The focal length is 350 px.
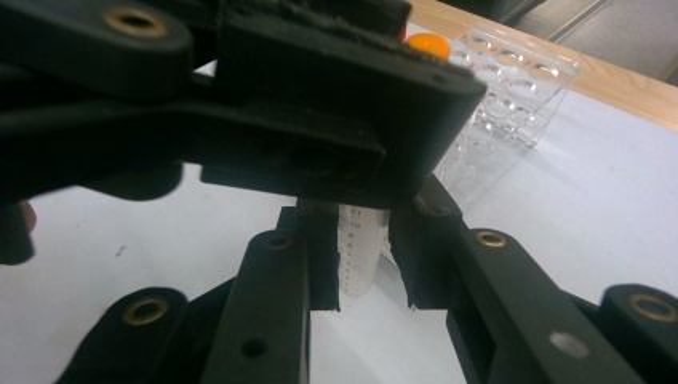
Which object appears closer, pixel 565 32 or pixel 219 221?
pixel 219 221

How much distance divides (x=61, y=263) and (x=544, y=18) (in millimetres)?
2108

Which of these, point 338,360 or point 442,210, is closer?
point 442,210

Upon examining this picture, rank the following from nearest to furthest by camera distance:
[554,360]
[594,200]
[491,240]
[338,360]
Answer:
[554,360] < [491,240] < [338,360] < [594,200]

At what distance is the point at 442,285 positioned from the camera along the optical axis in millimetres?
83

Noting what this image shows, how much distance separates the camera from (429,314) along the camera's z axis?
20.1 cm

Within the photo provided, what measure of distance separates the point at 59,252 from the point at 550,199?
34.2cm

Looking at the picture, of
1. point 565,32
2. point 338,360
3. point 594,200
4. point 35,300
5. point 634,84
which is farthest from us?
point 565,32

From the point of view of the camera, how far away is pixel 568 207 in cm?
23.9

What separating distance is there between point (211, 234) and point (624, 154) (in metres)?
0.31

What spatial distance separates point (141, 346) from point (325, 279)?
0.127 ft

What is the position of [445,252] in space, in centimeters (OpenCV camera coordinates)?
(2.4, 1.4, 7.9)

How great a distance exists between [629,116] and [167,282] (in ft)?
1.24

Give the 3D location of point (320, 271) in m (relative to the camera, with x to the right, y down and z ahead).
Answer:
(-0.004, 0.018, 0.079)

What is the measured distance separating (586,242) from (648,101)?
20.9cm

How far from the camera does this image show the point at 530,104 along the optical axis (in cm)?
20.0

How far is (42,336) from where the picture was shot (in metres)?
0.20

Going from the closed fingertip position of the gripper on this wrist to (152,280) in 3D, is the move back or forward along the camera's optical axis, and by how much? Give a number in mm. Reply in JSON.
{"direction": "forward", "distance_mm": 108}

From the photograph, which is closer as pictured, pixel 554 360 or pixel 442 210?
pixel 554 360

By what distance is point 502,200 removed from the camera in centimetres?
24.5

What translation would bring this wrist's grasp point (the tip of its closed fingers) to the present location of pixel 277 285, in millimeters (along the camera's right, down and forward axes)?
(-20, 10, -51)

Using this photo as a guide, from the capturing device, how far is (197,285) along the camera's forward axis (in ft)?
0.71

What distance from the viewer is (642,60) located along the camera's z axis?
4.884 ft

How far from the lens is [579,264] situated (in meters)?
0.21

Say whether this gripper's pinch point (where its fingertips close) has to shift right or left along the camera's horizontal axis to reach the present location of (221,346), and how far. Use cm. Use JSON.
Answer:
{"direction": "left", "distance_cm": 2.5}

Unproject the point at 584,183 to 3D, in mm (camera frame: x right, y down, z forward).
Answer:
(179, -6, 251)

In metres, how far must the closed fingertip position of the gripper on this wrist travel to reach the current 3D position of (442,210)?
0.04
